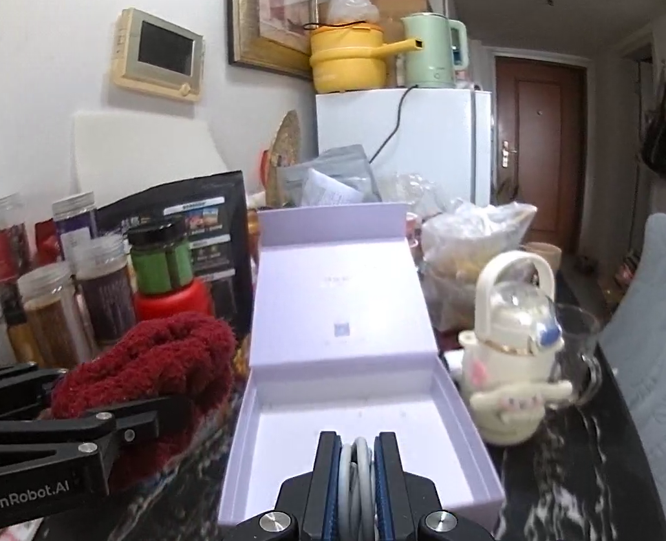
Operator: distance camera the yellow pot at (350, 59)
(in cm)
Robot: 102.2
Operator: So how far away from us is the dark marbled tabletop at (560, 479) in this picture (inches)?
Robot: 12.1
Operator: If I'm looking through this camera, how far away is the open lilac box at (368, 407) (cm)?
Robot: 44.5
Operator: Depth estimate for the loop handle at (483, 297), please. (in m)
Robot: 0.335
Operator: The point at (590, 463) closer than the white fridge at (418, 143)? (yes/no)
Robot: Yes
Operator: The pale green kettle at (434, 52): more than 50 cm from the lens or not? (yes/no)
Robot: Yes
